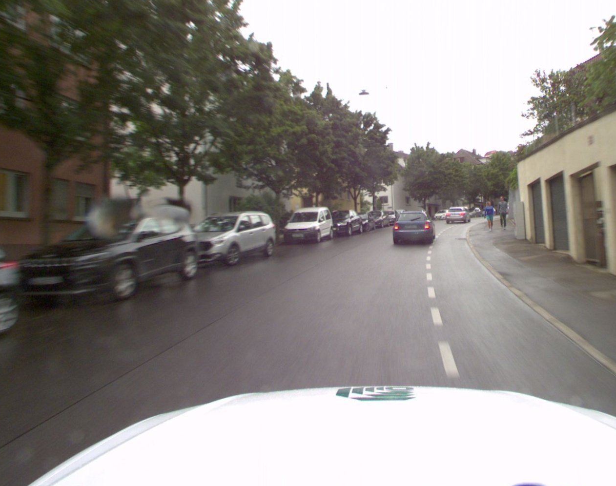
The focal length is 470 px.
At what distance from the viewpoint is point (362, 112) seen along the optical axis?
1614 inches

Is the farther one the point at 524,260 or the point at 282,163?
the point at 282,163

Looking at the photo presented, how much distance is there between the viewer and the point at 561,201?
1342 centimetres

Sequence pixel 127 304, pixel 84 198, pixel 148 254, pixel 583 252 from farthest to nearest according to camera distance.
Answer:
1. pixel 84 198
2. pixel 583 252
3. pixel 148 254
4. pixel 127 304

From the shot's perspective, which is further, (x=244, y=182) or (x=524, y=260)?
(x=244, y=182)

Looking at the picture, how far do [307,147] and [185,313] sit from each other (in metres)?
20.9

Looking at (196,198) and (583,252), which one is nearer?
(583,252)

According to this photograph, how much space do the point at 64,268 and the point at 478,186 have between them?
73457 mm

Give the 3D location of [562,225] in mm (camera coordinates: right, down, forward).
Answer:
(7811, -508, 13595)

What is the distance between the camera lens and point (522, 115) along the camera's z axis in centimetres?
3803

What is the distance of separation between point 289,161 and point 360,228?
895 centimetres

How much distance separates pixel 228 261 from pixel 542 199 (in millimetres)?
10420

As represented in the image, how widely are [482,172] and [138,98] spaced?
68.8 metres

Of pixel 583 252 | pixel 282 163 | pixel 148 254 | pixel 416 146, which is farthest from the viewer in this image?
pixel 416 146

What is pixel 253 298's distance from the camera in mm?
8562

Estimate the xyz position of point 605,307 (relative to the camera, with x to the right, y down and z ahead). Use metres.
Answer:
(4.24, 0.92, 6.32)

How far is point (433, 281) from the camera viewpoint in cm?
971

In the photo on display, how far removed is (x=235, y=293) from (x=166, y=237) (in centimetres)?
288

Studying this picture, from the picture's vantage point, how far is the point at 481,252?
1451cm

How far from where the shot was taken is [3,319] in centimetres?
716

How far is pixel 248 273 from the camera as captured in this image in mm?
12341

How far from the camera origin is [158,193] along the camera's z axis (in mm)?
27154

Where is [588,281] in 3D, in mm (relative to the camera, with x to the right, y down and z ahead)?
(5323, 733, 8403)
